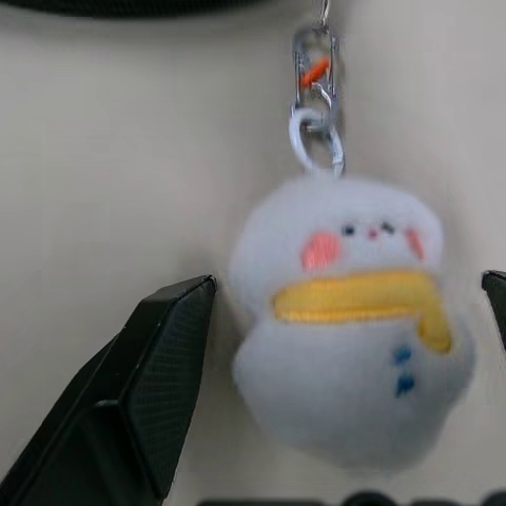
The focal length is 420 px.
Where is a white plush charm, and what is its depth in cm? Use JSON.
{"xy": [344, 348], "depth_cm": 8.0}
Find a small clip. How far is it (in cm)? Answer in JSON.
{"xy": [318, 70], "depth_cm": 11.7}
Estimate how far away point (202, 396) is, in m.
0.101
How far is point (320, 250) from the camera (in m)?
0.091
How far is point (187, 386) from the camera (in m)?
0.080
